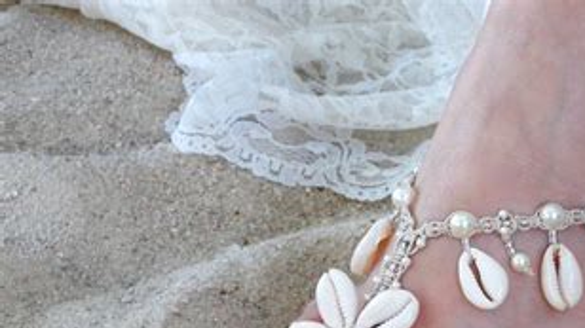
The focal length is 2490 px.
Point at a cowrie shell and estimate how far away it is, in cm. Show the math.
Position in the image: (561, 277)
Edges: (555, 243), (566, 309)
Apparent size = √((566 − 555)² + (309 − 243)²) = 67 px
True size ≈ 2.2 cm
Distance = focal length × true size ÷ apparent size = 2490 × 2.2 ÷ 67 = 81.8 cm
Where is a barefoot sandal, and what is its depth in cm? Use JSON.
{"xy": [490, 281], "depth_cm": 81.2}
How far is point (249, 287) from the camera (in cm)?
95.4
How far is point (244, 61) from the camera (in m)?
1.075
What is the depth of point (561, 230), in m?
0.828
